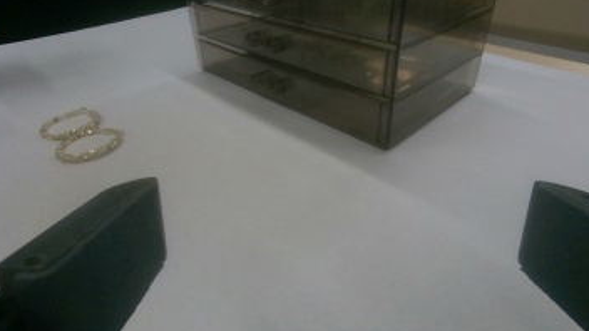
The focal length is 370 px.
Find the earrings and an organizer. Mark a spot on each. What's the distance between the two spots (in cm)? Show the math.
Earrings: pixel (81, 136), depth ≈ 27.6 cm
Organizer: pixel (338, 40), depth ≈ 23.6 cm
Difference in the image plane ≈ 20.2 cm
Depth difference = 27.6 − 23.6 = 4.0 cm
Total distance = √(difference in the image plane² + depth difference²) = √(20.2² + 4.0²) = 20.6 cm
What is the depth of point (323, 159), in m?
0.24
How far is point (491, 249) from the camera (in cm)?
18.0
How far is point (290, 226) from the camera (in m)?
0.20
